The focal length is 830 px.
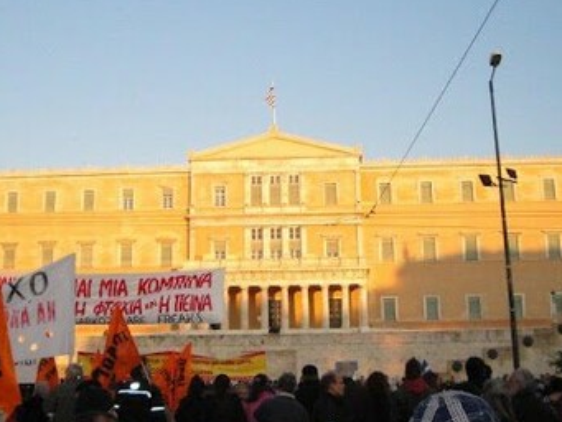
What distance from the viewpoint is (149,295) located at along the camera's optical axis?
1605 centimetres

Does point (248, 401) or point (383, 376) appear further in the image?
point (248, 401)

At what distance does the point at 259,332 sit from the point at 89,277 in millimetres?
32136

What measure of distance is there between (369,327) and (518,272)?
11054mm

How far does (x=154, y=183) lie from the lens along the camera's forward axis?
59.5 metres

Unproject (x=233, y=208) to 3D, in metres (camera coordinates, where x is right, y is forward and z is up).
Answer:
(-3.32, 57.66, 0.16)

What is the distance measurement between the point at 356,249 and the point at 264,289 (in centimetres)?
693

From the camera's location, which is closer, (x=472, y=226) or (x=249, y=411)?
(x=249, y=411)

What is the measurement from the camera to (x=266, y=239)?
188 ft

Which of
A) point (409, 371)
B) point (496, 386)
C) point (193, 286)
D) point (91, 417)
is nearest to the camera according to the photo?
point (91, 417)

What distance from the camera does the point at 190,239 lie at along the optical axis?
57637 millimetres

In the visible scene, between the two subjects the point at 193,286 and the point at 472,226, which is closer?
the point at 193,286

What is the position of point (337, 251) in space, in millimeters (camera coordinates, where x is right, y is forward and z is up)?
(3817, 56859, -2768)

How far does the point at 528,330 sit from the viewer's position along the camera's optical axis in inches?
1802

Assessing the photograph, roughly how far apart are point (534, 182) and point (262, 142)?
19072mm

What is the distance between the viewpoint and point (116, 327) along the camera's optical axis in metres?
10.8

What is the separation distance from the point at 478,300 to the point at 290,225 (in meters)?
13.7

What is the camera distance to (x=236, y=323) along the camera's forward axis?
55.0 m

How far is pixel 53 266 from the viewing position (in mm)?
9609

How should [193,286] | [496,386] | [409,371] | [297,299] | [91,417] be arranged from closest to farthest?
[91,417] < [496,386] < [409,371] < [193,286] < [297,299]

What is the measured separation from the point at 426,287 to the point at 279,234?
419 inches

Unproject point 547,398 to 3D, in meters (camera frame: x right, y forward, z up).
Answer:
(3.24, 10.17, -2.28)

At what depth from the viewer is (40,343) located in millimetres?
9114
